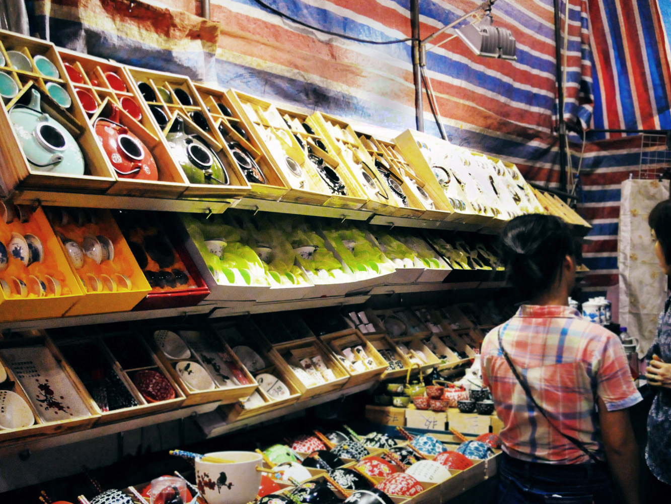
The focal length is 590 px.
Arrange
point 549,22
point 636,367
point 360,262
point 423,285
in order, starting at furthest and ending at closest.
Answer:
1. point 549,22
2. point 636,367
3. point 423,285
4. point 360,262

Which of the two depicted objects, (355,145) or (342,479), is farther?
(355,145)

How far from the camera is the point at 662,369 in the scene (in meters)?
2.14

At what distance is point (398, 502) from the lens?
205cm

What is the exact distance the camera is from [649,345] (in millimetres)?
5461

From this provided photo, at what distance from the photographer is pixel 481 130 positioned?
5479mm

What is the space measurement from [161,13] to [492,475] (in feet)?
8.21

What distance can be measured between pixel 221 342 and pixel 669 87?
581cm

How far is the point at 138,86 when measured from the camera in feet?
7.38

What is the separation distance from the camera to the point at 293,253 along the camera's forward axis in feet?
8.61

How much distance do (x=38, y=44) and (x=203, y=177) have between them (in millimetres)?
667

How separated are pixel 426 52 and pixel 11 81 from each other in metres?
3.71

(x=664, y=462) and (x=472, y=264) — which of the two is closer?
(x=664, y=462)

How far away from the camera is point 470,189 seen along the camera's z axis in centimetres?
384

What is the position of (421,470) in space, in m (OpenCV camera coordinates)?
(0.33, 0.85, 2.32)

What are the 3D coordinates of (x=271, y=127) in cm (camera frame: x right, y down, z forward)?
(-29, -57, 271)

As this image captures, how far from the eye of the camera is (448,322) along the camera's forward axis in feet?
14.0

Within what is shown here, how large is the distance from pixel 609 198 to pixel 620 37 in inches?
69.5

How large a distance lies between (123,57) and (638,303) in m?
4.88

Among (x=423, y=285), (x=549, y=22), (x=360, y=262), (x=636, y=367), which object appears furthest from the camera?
(x=549, y=22)

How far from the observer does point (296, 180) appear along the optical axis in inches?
97.2

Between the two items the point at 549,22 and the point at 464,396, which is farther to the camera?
the point at 549,22

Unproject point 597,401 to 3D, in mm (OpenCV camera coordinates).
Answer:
(725, 412, 1650)
